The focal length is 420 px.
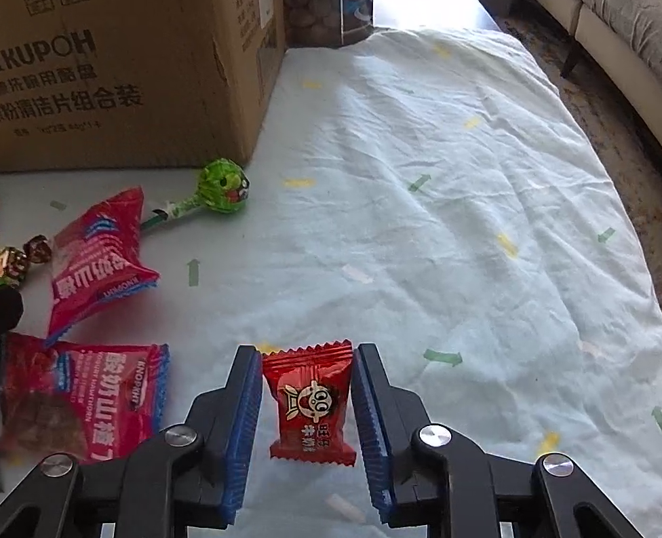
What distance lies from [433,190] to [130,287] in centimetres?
14.9

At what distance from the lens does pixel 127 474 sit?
0.06m

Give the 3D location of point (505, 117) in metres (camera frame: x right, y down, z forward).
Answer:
(0.116, -0.097, 0.244)

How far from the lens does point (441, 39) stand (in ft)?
0.96

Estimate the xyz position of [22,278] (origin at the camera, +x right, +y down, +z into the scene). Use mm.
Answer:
(-156, 7, 171)

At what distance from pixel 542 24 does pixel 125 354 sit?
1748 mm

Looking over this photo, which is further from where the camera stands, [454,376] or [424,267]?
[424,267]

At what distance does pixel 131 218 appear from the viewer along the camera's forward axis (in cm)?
17.5

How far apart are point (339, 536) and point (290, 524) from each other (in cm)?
1.7

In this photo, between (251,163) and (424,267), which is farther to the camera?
(251,163)

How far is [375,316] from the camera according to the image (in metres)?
0.17

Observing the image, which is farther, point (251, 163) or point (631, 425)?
point (251, 163)

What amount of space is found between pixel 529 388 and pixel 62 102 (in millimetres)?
258

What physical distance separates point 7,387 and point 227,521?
13.2 cm

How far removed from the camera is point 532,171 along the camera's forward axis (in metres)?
0.21

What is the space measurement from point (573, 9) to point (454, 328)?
1.23m

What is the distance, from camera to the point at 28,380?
13.0cm

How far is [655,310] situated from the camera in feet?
0.53

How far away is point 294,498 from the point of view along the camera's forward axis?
0.12 m

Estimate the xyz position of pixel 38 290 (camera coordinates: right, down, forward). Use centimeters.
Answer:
(-14.6, 1.3, 17.2)

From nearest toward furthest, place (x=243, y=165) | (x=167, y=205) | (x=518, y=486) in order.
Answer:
1. (x=518, y=486)
2. (x=167, y=205)
3. (x=243, y=165)

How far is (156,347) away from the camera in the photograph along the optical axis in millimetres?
148

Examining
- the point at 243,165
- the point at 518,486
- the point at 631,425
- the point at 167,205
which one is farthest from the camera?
the point at 243,165
